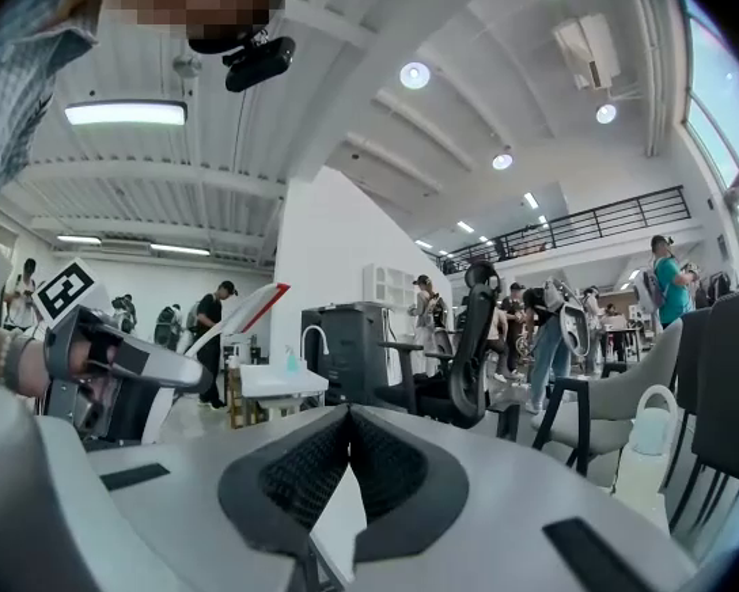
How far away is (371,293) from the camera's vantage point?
10.356 feet

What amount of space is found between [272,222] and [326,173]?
4.169 ft

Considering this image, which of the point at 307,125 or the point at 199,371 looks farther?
the point at 307,125

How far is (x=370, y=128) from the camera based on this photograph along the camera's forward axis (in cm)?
441.1

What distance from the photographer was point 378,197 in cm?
642.6

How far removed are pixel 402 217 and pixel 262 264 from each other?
16.985 ft

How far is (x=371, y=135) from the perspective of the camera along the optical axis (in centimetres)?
461.0

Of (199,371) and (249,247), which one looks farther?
(249,247)

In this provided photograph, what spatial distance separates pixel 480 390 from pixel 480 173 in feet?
22.284

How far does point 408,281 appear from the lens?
12.039 feet

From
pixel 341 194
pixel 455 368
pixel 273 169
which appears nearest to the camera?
pixel 455 368

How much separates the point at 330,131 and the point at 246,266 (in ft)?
12.347

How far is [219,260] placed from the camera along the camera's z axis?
377.9 cm

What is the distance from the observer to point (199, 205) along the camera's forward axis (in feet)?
7.790

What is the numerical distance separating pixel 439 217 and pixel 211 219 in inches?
249.55

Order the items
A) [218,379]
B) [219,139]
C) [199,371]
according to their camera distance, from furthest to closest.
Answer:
[218,379] > [219,139] > [199,371]

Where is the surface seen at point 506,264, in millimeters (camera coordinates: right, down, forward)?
(3654, -877, 4985)

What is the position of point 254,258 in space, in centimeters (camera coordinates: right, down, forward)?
(-248.4, -84.1, 404.2)

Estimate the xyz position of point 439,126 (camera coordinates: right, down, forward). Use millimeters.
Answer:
(1868, -4375, 4394)

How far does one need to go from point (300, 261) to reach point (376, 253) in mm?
1796

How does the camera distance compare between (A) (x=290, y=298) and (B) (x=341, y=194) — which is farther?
(B) (x=341, y=194)

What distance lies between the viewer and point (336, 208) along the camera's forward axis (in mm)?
3070

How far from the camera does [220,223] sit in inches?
115.76
